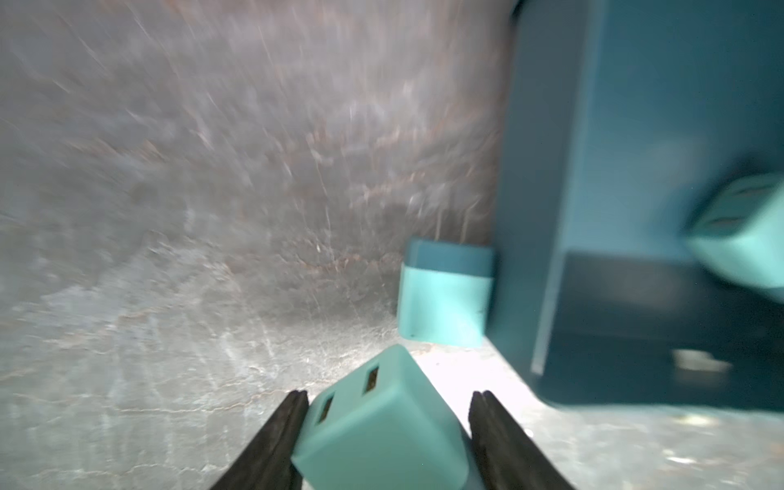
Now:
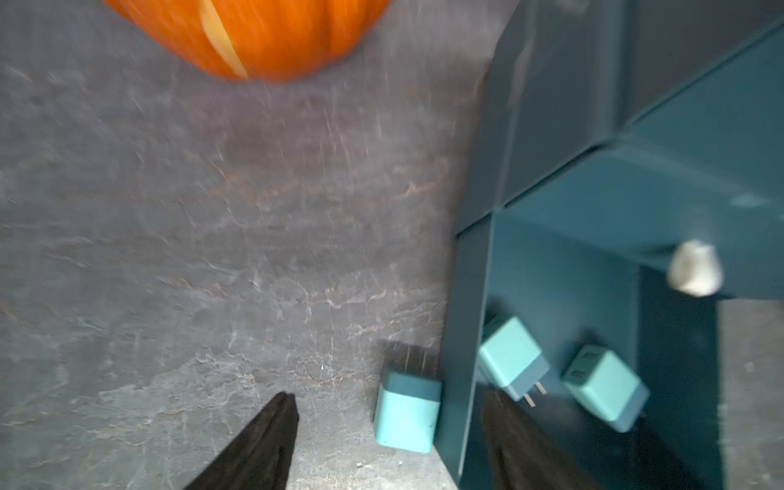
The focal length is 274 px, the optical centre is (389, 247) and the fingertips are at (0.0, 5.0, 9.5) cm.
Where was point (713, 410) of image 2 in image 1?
out of view
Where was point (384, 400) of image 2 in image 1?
[409, 283]
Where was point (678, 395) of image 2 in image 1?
out of view
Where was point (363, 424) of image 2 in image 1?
[384, 317]
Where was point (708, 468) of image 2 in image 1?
out of view
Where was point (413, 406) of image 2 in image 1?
[452, 288]
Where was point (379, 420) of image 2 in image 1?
[404, 309]
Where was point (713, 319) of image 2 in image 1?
out of view
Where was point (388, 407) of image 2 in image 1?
[416, 291]
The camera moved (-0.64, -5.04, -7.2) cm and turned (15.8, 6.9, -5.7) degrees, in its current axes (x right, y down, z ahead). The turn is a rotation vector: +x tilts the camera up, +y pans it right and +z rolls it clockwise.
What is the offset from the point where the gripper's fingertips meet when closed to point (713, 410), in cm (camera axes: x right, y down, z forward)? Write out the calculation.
Same point in image 1: out of view, so can't triangulate
Estimated depth ≈ 19.4 cm
Right of the camera ≈ 23.1 cm
Down from the camera ≈ 10.8 cm
Offset = (right, down, depth) - fingertips = (23.1, 10.8, 19.4) - (0.0, 5.0, 9.5) = (23.1, 5.8, 9.9) cm
Between the fingers? no
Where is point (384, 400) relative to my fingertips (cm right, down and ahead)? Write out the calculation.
Same point in image 1: (409, 283)
Lens distortion: small, but non-square pixels can throw off triangulation
Estimated depth ≈ 18.9 cm
Right of the camera ≈ -0.3 cm
Down from the camera ≈ 9.8 cm
Offset = (right, down, depth) - fingertips = (-0.3, 9.8, 18.9) - (0.0, 5.0, 9.5) = (-0.3, 4.8, 9.4) cm
Between the fingers? no
